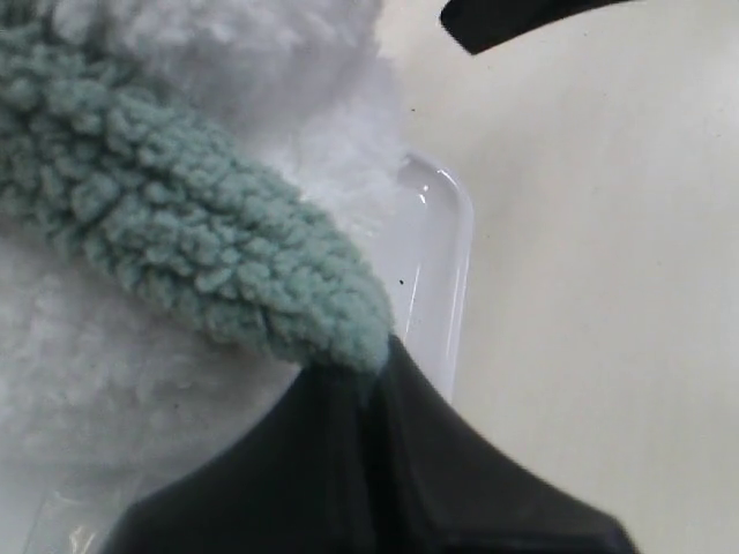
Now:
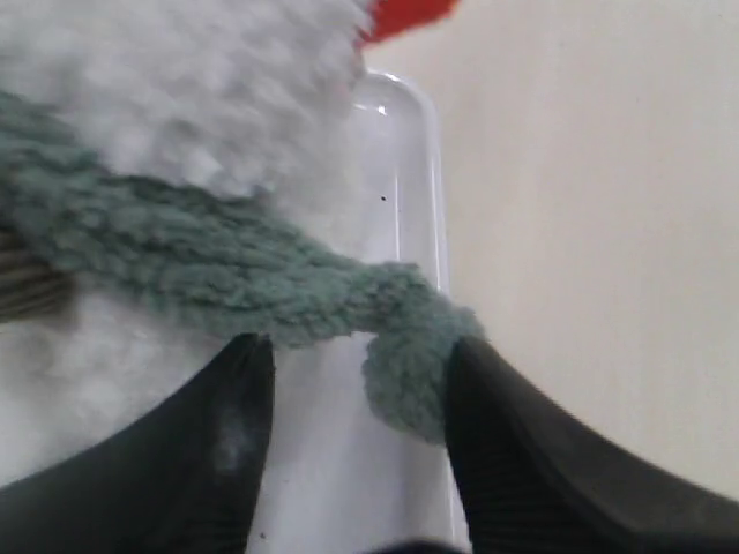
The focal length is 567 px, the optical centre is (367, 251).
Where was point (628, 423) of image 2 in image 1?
out of view
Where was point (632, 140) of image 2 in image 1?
[651, 300]
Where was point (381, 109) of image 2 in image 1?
[421, 195]
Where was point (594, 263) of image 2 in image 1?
[599, 414]
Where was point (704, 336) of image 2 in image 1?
[696, 524]
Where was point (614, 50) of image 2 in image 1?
[646, 211]
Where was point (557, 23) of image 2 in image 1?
[598, 170]
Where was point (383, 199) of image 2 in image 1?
[401, 282]
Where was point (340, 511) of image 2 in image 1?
out of view
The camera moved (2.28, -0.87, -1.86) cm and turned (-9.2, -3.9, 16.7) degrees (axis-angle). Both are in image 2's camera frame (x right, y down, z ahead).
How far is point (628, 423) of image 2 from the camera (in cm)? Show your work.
In image 1: out of view, so can't triangulate
Depth by eye ≈ 23.4 cm
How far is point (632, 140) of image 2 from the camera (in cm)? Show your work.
In image 1: (651, 300)
Lens distortion: small
Without the rotation = (651, 300) rotated by (9.2, 3.9, -16.7) degrees = (693, 116)
Parallax in x = 693 - 632 = 61 px
Pixels from centre = 693 - 367 = 326 px
Depth = (focal length · move right - pixels from centre · move ahead) / parallax = (567 · 2.28 - 326 · (-1.86)) / 61 = (1292.76 - (-606.36)) / 61 = 1899.12 / 61 = 31.1 cm
